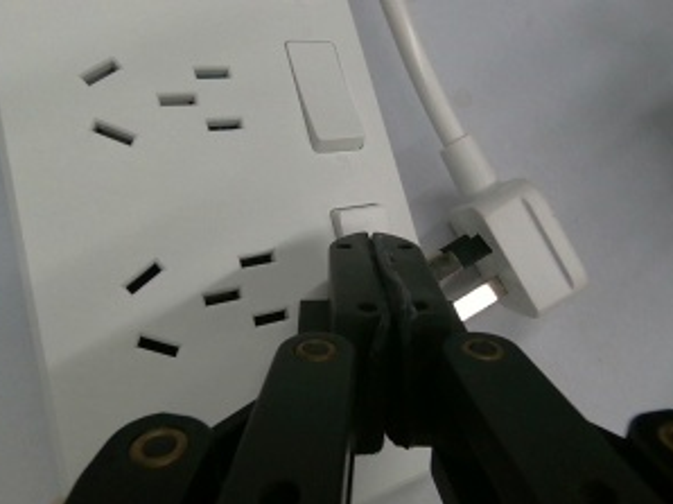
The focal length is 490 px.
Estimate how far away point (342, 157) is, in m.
0.118
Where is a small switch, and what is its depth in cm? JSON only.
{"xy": [335, 127], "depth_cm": 11.6}
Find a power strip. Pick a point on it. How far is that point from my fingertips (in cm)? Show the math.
Where the fingertips would meet: pixel (380, 280), depth ≈ 11.2 cm
Power strip: pixel (190, 123), depth ≈ 10.5 cm
Forward = object depth - fingertip depth = 10.5 - 11.2 = -0.7 cm
Right of the fingertips ≈ -4.1 cm
Down from the fingertips ≈ -3.4 cm
Distance = √(forward² + right² + down²) = √((-0.7)² + (-4.1)² + (-3.4)²) = 5.4 cm
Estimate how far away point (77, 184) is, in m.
0.095
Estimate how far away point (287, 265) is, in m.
0.106
